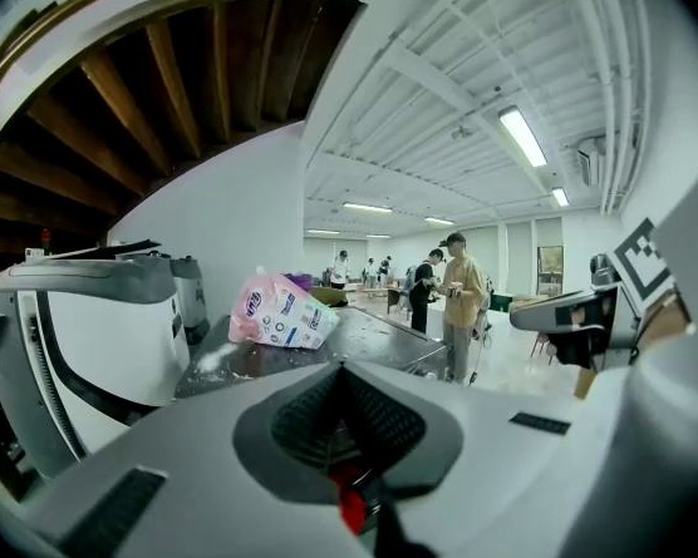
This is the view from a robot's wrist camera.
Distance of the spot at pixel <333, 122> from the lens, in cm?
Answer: Approx. 137.7 cm
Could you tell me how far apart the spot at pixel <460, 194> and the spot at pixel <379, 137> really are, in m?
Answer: Approx. 2.346 m
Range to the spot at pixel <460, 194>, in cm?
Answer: Approx. 330.9 cm
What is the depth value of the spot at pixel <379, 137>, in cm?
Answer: Approx. 188.4 cm
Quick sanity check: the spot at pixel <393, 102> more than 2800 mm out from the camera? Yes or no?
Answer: No
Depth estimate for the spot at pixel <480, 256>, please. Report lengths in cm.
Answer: Approx. 466.6 cm
